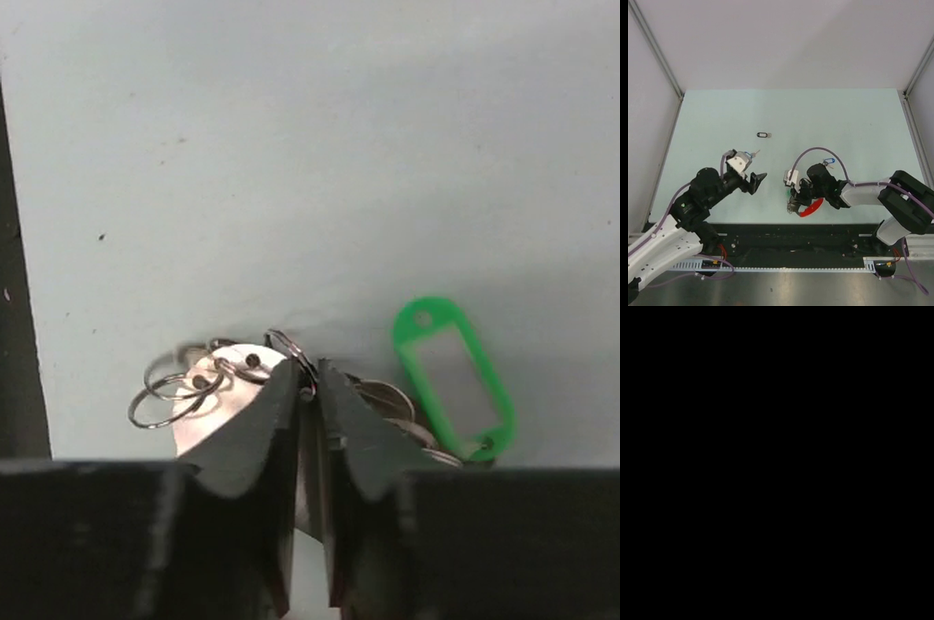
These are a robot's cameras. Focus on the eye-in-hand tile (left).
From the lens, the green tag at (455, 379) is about 6.2 inches away.
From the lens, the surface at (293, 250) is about 6.5 inches away.
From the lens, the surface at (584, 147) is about 6.3 inches away.
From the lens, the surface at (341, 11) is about 6.7 inches away.
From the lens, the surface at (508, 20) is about 6.5 inches away.
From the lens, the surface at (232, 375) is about 6.3 inches away.
